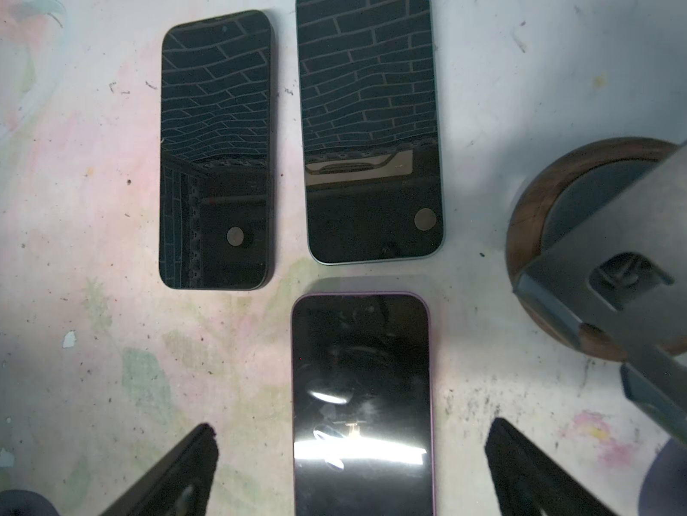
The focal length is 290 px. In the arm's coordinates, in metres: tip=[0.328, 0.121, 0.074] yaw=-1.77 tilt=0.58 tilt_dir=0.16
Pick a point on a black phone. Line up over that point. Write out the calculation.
Black phone: at (361, 411)
Where the gripper would land: (367, 385)
Offset right in the picture ≈ -0.004 m
Offset up in the picture ≈ -0.012 m
Picture right, in the arm's axes = (cos(yaw), sin(yaw)) = (cos(-1.77), sin(-1.77)) = (-0.198, -0.980)
Picture up, in the arm's axes = (-sin(yaw), cos(yaw)) = (0.980, -0.198)
Move = offset right × picture right + offset up × picture up = -0.004 × (-0.198, -0.980) + (-0.012) × (0.980, -0.198) = (-0.011, 0.006) m
New position = tip + move = (0.328, 0.121) + (-0.011, 0.006) = (0.317, 0.127) m
Distance to move = √((-0.011)² + 0.006²) = 0.013 m
Lined up before the move (within 0.02 m)? 0.013 < 0.02, so yes
